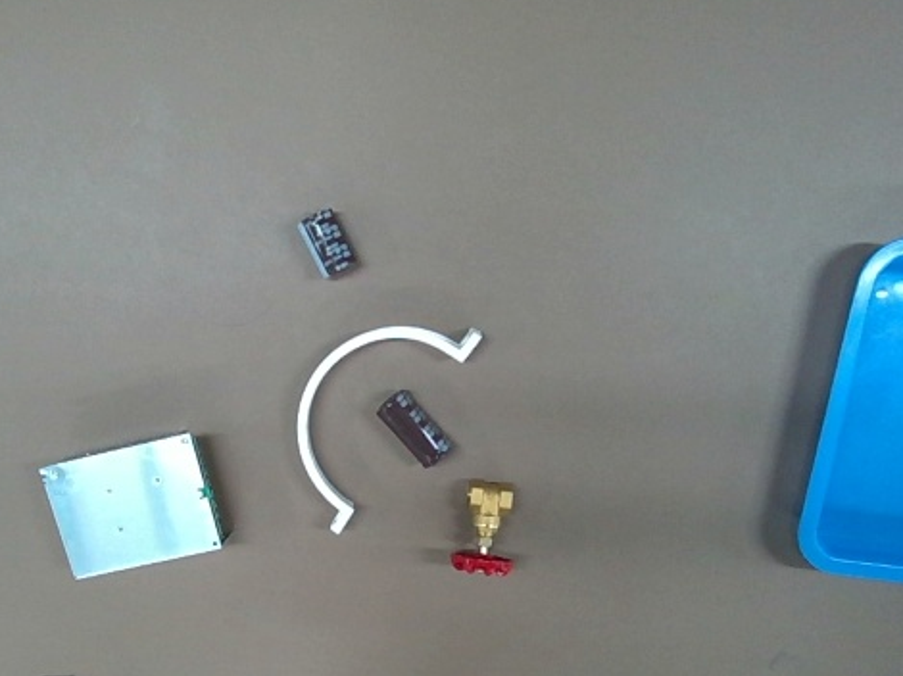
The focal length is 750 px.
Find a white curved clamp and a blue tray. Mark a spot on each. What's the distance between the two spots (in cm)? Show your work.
White curved clamp: pixel (460, 350), depth ≈ 58.1 cm
Blue tray: pixel (878, 507), depth ≈ 60.8 cm
Offset across the image ≈ 37.2 cm
Depth offset = 60.8 − 58.1 = 2.7 cm
Straight-line distance = √(offset across the image² + depth offset²) = √(37.2² + 2.7²) = 37.3 cm
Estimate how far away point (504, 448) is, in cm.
61.7
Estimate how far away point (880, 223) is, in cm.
57.0
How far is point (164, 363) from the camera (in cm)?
61.8
